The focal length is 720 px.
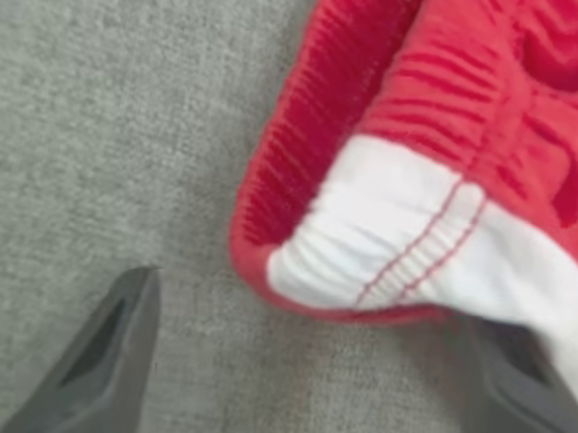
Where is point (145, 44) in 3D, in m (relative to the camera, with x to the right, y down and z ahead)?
(-0.021, -0.025, 0.103)

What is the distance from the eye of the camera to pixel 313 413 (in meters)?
0.114

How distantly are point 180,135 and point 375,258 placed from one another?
0.129 feet

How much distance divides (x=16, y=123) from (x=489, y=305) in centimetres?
6.4

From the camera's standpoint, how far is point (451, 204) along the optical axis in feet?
0.268

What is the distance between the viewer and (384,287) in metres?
0.082

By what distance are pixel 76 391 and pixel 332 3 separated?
70 millimetres

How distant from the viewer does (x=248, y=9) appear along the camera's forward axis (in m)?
0.112

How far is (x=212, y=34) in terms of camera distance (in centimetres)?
10.8

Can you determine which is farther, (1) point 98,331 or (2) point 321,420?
(2) point 321,420

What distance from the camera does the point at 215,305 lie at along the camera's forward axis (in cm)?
10.6

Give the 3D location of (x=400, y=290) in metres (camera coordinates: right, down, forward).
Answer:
(0.013, 0.008, 0.082)

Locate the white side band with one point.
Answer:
(411, 234)

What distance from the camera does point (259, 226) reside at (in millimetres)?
100

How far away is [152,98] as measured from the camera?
0.337ft

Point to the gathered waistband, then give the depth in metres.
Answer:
(441, 29), 0.095 metres

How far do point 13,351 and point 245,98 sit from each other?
4.9 centimetres
